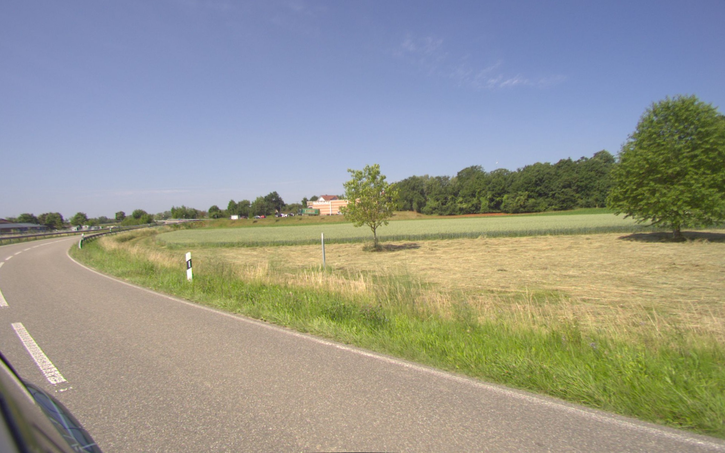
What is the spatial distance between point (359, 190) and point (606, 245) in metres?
17.5

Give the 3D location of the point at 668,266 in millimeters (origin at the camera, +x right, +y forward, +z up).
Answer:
(14013, 16933, -1787)

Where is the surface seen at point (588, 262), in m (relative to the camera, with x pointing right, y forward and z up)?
(11.91, 19.39, -1.85)

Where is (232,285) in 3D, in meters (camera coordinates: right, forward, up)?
(-3.64, 10.97, -1.70)

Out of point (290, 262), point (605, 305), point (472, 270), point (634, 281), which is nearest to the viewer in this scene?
point (605, 305)

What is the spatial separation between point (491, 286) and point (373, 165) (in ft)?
54.7

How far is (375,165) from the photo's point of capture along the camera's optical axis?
27.7 meters

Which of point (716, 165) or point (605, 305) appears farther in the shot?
point (716, 165)

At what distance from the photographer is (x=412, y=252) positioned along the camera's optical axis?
27.3 m

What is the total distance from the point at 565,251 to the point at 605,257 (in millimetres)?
3747

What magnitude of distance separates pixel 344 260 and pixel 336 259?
115 cm

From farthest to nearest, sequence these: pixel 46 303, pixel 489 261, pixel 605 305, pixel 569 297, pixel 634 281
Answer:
1. pixel 489 261
2. pixel 634 281
3. pixel 569 297
4. pixel 605 305
5. pixel 46 303

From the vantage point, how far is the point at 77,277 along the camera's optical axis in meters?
13.3

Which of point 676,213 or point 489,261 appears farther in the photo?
point 676,213

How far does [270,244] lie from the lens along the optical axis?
1549 inches

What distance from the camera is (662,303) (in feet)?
32.2

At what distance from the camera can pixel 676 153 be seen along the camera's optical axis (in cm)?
2532

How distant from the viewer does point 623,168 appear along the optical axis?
90.6 ft

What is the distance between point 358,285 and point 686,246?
22.5 meters

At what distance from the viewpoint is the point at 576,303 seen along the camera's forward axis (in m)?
10.3

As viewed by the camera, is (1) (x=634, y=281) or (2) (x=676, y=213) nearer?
(1) (x=634, y=281)

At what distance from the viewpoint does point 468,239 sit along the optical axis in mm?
37143

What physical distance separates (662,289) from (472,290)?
5.61 meters
